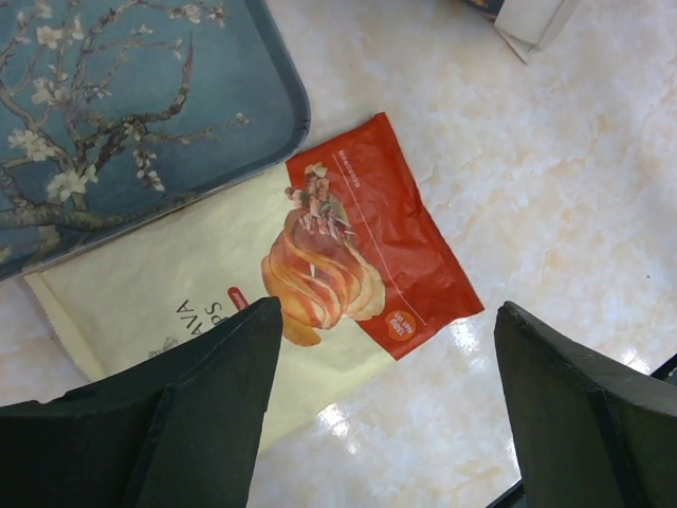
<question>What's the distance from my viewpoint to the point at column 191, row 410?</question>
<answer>0.087 meters</answer>
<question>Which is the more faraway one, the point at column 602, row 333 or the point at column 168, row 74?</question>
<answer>the point at column 602, row 333</answer>
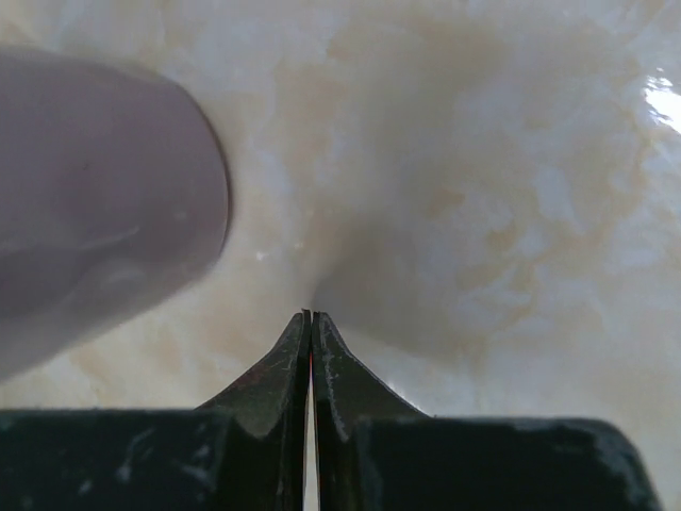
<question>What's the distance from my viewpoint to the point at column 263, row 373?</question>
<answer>0.093 meters</answer>
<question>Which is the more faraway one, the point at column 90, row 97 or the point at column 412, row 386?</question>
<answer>the point at column 412, row 386</answer>
